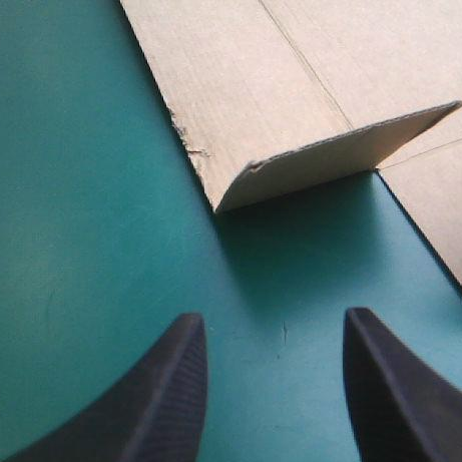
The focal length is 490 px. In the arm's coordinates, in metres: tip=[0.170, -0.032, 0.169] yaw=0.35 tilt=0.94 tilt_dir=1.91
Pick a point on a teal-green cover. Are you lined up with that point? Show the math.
Teal-green cover: pixel (52, 200)
Going straight down, the gripper lands at: (272, 426)
Error right in the picture ≈ -0.117 m
Error up in the picture ≈ 0.118 m
Picture right, in the arm's axes = (cos(yaw), sin(yaw)) = (cos(0.35), sin(0.35)) = (0.939, 0.343)
Picture up, in the arm's axes = (-sin(yaw), cos(yaw)) = (-0.343, 0.939)
Move = error right × picture right + error up × picture up = -0.117 × (0.939, 0.343) + 0.118 × (-0.343, 0.939) = (-0.150, 0.071) m
Target = tip + move = (0.170, -0.032) + (-0.150, 0.071) = (0.020, 0.039) m
Length of the move = √((-0.150)² + 0.071²) = 0.166 m
Lined up (within 0.02 m)? 0.166 ≥ 0.02, so no
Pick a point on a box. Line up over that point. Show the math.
Box: pixel (353, 71)
Going straight down, the gripper lands at: (272, 426)
Error right in the picture ≈ 0.058 m
Error up in the picture ≈ 0.213 m
Picture right, in the arm's axes = (cos(yaw), sin(yaw)) = (cos(0.35), sin(0.35)) = (0.939, 0.343)
Picture up, in the arm's axes = (-sin(yaw), cos(yaw)) = (-0.343, 0.939)
Move = error right × picture right + error up × picture up = 0.058 × (0.939, 0.343) + 0.213 × (-0.343, 0.939) = (-0.019, 0.220) m
Target = tip + move = (0.170, -0.032) + (-0.019, 0.220) = (0.151, 0.188) m
Length of the move = √((-0.019)² + 0.220²) = 0.221 m
Already lined up (within 0.02 m)? 0.221 ≥ 0.02, so no
